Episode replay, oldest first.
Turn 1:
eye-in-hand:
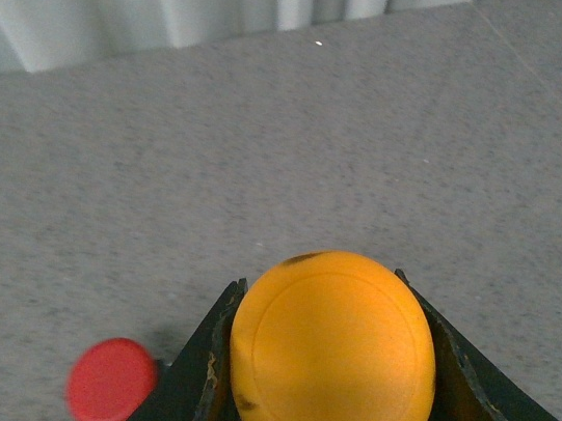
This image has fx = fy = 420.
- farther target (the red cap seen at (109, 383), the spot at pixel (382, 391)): red cap seen at (109, 383)
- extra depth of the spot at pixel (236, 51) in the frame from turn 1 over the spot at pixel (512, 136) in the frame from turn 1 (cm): 5.6
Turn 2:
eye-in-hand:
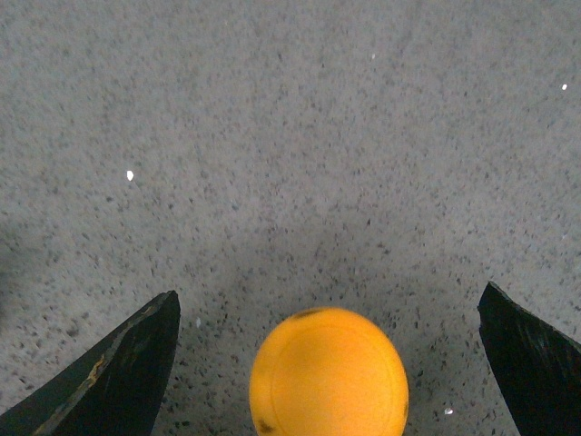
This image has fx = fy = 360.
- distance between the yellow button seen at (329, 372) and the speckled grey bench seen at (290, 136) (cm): 15.6
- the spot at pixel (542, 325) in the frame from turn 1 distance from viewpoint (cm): 27.8
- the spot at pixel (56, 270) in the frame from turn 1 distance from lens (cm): 28.5
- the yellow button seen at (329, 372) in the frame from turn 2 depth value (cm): 8.0
